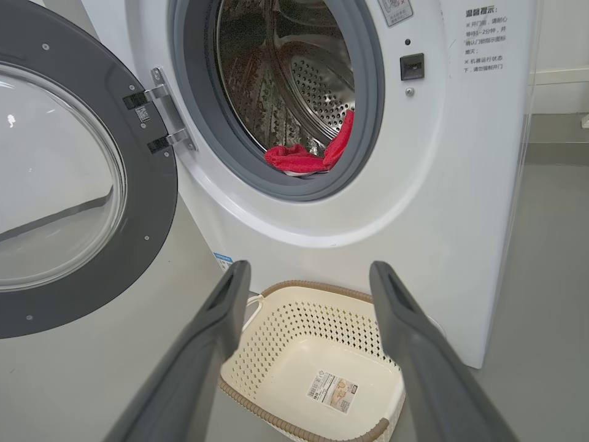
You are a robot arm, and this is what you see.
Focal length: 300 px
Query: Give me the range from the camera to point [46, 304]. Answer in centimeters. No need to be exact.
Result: 43 cm
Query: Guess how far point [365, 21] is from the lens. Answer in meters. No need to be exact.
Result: 0.27 m
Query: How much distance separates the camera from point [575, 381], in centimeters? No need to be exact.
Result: 40 cm
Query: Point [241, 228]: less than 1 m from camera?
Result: Yes
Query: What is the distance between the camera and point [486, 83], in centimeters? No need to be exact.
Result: 23 cm
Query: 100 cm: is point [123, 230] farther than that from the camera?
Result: No
